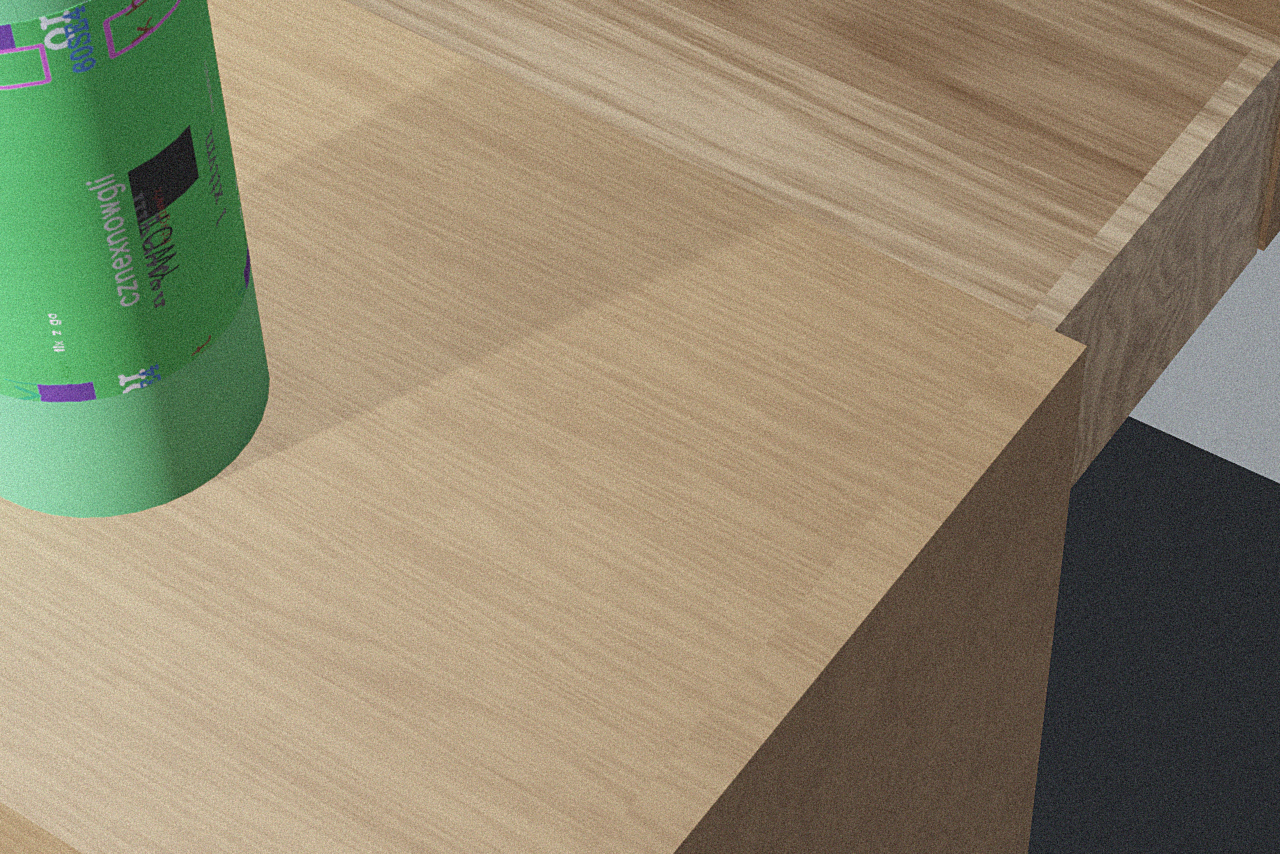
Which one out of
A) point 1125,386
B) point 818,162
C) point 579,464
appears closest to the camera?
point 579,464

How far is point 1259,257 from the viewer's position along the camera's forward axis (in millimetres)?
2609

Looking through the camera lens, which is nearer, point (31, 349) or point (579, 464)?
point (31, 349)

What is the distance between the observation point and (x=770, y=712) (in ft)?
2.29

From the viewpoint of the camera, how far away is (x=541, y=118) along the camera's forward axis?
2.699ft

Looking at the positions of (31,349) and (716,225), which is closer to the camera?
(31,349)

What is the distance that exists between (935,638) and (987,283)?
0.20m

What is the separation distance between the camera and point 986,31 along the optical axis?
3.094ft

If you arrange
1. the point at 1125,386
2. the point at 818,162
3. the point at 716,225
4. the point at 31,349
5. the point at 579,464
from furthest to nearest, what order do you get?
the point at 818,162 → the point at 1125,386 → the point at 716,225 → the point at 579,464 → the point at 31,349

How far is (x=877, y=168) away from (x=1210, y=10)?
12.1cm

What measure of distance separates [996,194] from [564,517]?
0.27 metres

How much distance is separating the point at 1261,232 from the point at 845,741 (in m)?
0.27

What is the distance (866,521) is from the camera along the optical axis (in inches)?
28.87

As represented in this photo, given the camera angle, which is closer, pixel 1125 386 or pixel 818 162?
pixel 1125 386

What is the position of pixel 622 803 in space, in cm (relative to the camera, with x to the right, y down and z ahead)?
(-0.4, 8.0, 68.4)

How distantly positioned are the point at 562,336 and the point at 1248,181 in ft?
0.78

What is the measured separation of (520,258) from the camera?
79.0 centimetres

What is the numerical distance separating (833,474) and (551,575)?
70mm

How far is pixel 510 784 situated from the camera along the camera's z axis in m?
0.69

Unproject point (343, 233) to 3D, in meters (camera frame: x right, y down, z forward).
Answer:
(-0.073, -0.048, 0.798)

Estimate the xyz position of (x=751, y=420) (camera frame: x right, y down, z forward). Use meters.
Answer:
(0.026, -0.002, 0.754)

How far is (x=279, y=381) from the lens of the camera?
766 mm

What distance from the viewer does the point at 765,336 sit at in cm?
77.1
